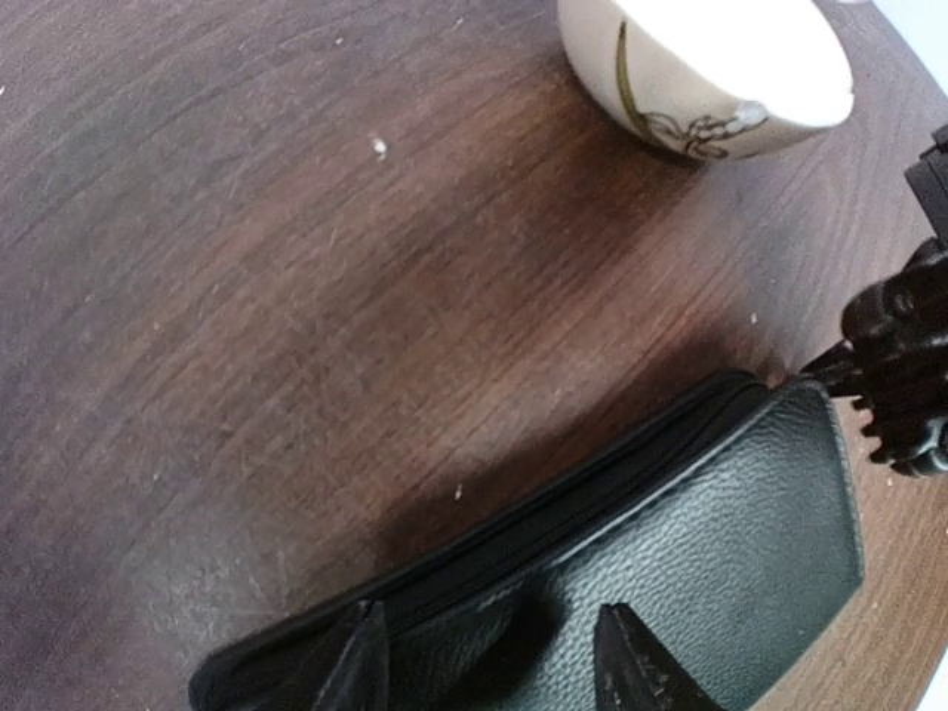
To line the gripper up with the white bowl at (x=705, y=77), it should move 57 millimeters to the right and 113 millimeters up.
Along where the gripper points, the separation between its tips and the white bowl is 70 millimeters.
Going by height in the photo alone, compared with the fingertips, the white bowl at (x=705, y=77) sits higher.
